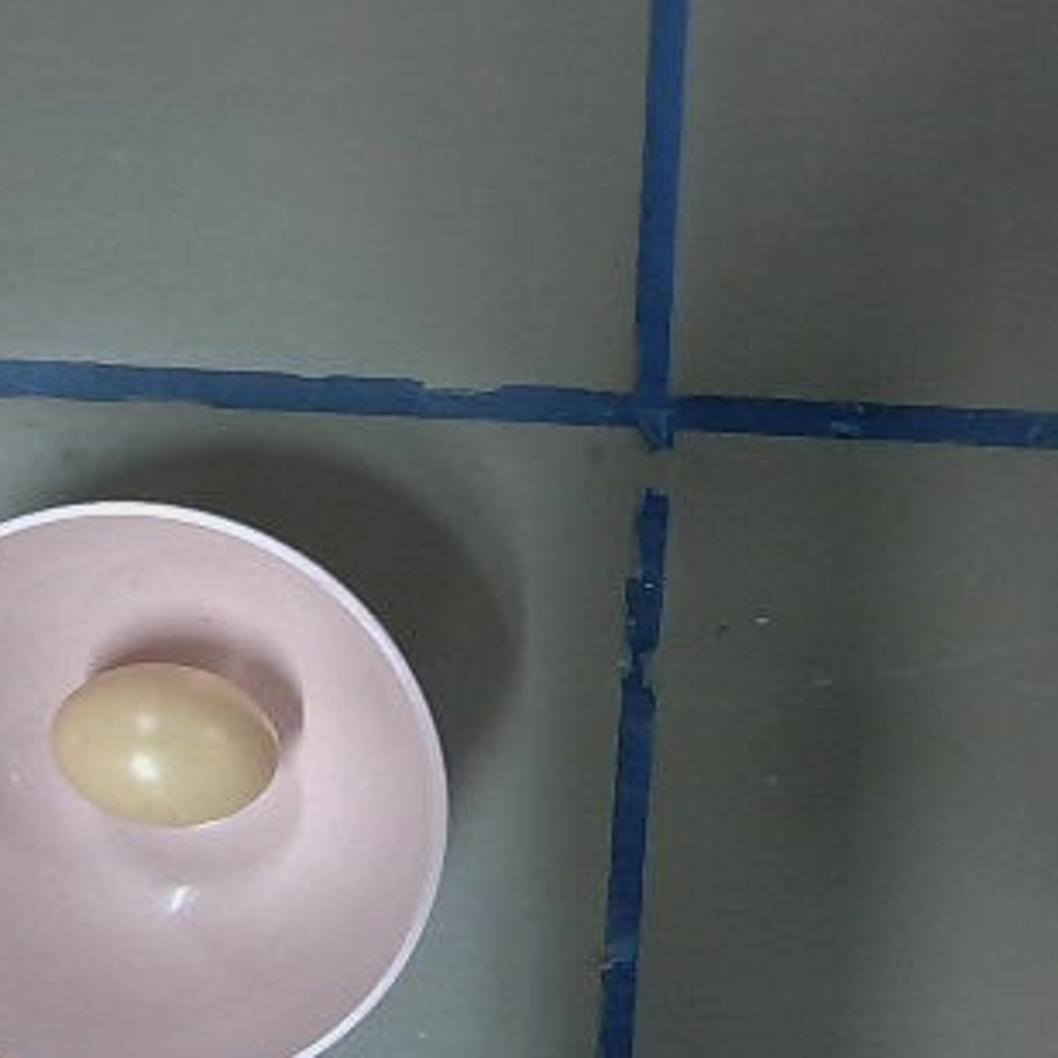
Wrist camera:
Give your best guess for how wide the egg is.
Around 5.8 cm, I'd say.
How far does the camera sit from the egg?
The egg sits about 40.5 cm away.
